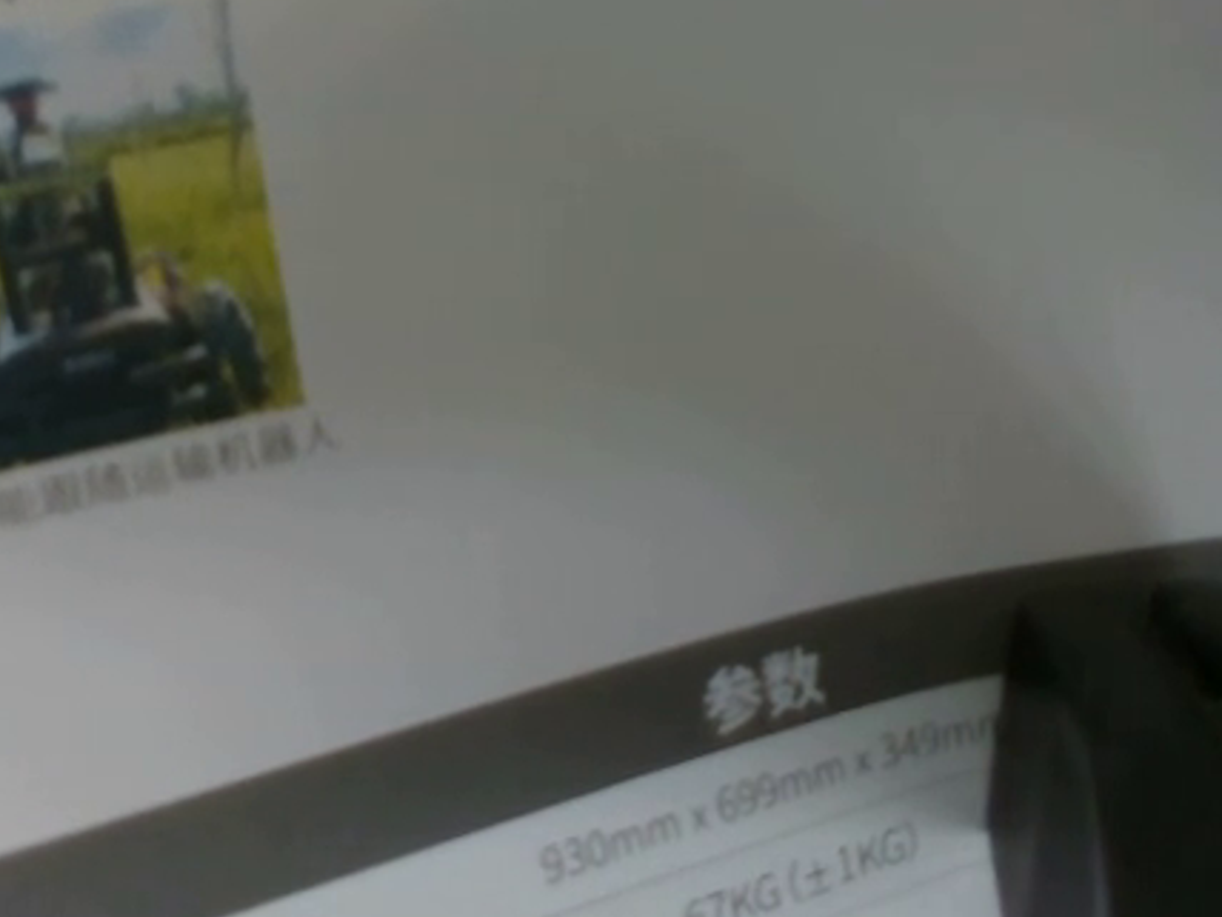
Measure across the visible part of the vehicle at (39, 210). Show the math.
True span ≈ 2.5 cm
Opposite edges: (11, 82), (93, 448)
Span in pixels = sqrt((93 - 11)^2 + (448 - 82)^2) = 375 px
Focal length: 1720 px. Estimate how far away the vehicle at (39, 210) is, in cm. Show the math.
Depth = focal length * true span / span in pixels = 1720 * 2.5 / 375 = 11.5 cm
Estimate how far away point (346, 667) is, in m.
0.119
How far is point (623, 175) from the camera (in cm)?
12.3
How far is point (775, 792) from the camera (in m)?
0.125
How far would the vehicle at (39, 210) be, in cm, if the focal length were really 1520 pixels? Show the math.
Depth = focal length * true span / span in pixels = 1520 * 2.5 / 375 = 10.1 cm
